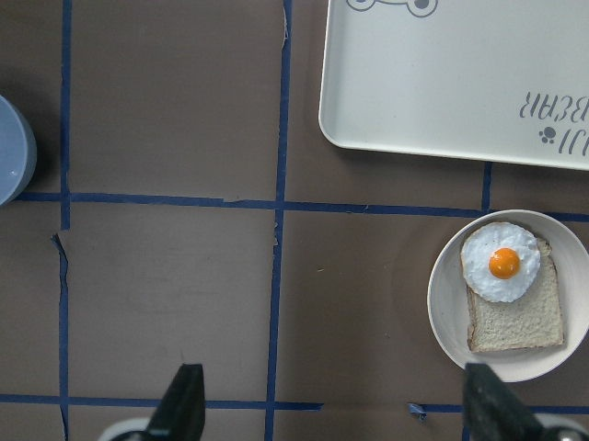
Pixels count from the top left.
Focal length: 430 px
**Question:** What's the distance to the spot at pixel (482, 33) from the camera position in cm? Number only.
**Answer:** 48.5

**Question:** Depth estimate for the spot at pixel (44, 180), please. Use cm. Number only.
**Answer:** 47.8

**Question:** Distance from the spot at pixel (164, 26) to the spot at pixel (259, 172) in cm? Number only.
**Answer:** 19.1

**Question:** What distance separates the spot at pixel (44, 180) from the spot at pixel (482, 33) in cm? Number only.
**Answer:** 52.4

